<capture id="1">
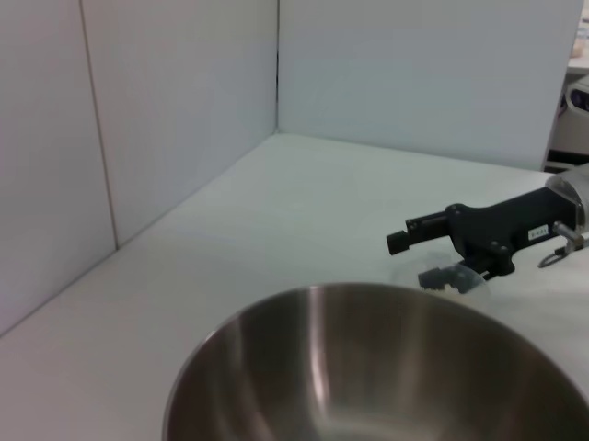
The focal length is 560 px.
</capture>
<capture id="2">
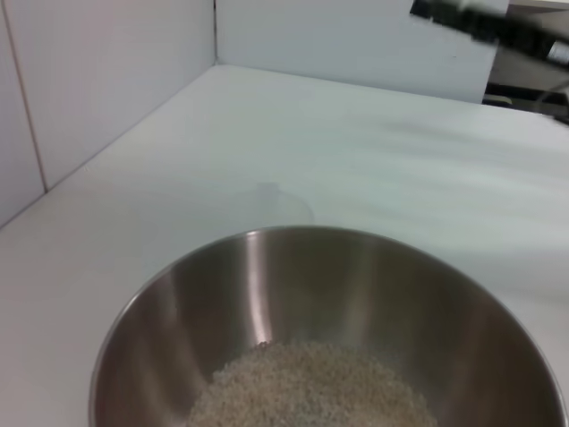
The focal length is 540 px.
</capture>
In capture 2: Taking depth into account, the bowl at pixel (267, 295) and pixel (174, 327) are 2.9 inches apart.
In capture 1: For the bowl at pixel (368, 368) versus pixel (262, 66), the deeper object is pixel (262, 66).
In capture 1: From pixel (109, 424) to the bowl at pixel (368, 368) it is 7.3 inches.
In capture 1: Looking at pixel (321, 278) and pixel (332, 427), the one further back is pixel (321, 278).
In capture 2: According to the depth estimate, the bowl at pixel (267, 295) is 14.9 inches from the camera.
